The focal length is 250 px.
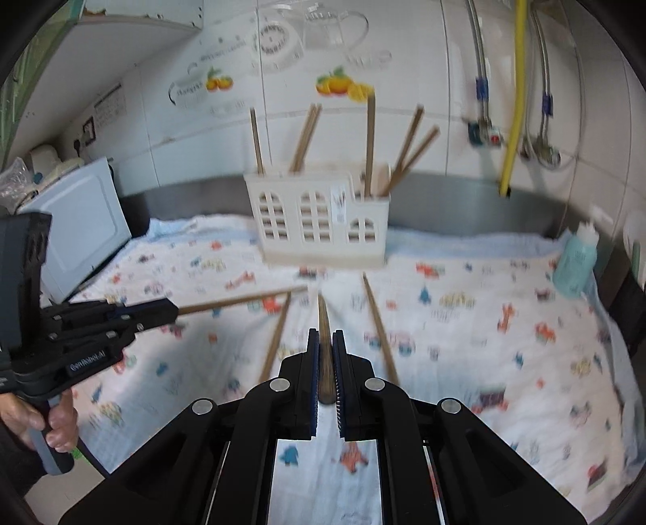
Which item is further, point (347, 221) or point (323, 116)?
point (323, 116)

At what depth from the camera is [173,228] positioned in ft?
1.680

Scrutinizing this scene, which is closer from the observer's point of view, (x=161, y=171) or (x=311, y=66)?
(x=311, y=66)

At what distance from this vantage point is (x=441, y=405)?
6.5 centimetres

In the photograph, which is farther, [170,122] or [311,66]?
[170,122]

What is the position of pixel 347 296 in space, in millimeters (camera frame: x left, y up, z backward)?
(-31, -27, -315)

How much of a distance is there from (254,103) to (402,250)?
38.2cm

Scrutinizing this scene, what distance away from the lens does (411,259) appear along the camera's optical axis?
37.1 cm

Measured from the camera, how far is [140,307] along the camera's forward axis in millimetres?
153

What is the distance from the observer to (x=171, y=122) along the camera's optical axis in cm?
40.6

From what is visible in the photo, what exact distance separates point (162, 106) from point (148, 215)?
0.300 metres

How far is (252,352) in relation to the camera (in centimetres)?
25.2

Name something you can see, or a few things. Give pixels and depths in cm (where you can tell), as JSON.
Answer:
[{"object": "white appliance", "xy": [77, 226]}, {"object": "holder", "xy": [319, 226], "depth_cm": 32.8}]

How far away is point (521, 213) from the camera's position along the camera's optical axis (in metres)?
0.364

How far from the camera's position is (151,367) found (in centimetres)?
23.1

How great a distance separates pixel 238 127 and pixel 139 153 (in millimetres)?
317

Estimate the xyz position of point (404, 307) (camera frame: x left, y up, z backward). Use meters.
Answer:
(-0.100, -0.040, -0.291)
